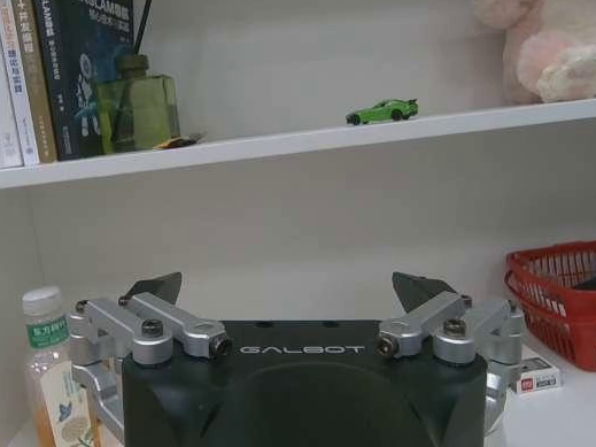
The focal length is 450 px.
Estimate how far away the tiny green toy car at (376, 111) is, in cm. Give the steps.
Actual span: about 7.7 cm
Edge pixels: (349, 114), (417, 107)
Apparent span = sqrt((417 - 349)^2 + (114 - 107)^2) = 68 px
Depth = focal length * actual span / apparent span = 450 * 7.7 / 68 = 51.0 cm
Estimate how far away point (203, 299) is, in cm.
71.3
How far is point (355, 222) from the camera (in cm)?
70.4
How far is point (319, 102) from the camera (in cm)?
68.2
